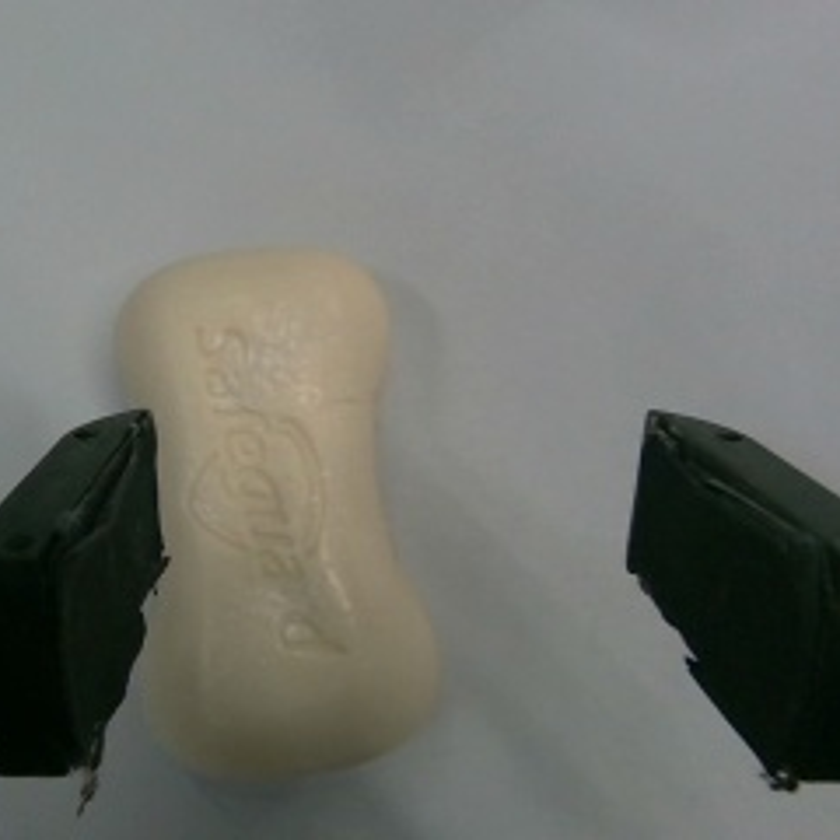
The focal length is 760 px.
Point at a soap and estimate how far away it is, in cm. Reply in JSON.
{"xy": [285, 509], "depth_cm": 12.3}
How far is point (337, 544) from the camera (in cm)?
12.4
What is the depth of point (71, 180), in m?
0.167
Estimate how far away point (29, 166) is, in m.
0.168
